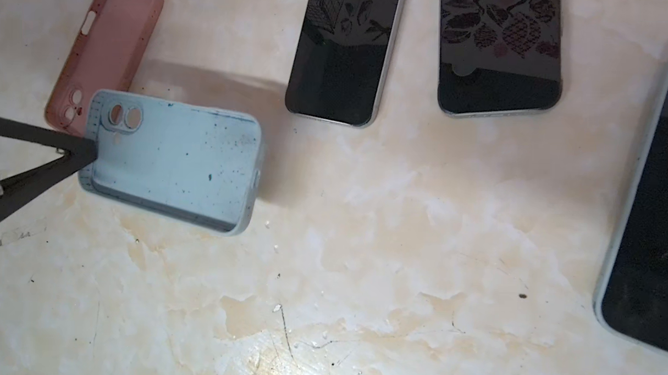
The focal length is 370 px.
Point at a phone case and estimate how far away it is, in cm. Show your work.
Pixel: (180, 156)
Opposite edges: (161, 213), (181, 103)
Size in pixels = √((181 − 161)² + (213 − 103)²) = 112 px
Physical size ≈ 7.3 cm
Depth = focal length × physical size ÷ size in pixels = 370 × 7.3 ÷ 112 = 24.1 cm
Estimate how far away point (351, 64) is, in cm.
25.5
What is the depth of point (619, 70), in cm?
20.9
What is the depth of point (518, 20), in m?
0.221
